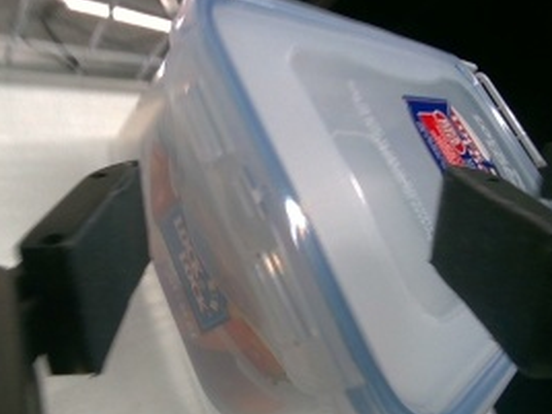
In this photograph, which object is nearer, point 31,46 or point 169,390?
point 169,390

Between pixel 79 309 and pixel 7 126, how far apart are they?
0.33m

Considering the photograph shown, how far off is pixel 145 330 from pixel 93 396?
0.188 feet

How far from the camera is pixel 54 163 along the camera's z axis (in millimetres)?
352

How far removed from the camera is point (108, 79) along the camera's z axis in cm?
43.6

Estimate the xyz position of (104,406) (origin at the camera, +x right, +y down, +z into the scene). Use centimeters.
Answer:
(-11.2, 13.0, 28.6)

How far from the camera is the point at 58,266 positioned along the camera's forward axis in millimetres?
69

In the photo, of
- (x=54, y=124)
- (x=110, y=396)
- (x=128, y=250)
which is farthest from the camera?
(x=54, y=124)

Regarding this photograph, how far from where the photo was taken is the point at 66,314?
7.2 centimetres

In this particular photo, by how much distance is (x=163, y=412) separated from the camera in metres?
0.31

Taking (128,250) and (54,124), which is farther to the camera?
(54,124)

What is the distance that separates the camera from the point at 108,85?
17.01 inches

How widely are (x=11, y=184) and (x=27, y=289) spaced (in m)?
0.30

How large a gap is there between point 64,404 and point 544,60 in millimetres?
1083

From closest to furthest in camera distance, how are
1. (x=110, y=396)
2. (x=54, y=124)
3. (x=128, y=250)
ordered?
(x=128, y=250)
(x=110, y=396)
(x=54, y=124)

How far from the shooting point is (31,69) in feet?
1.26

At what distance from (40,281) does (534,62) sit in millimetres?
1135

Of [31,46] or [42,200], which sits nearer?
[42,200]

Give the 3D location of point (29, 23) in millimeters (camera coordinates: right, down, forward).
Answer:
(-228, -170, 404)

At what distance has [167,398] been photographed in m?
0.32

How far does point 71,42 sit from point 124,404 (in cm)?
33.6

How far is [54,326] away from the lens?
73 mm

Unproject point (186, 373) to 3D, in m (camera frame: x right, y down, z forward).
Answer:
(-0.067, 0.125, 0.333)
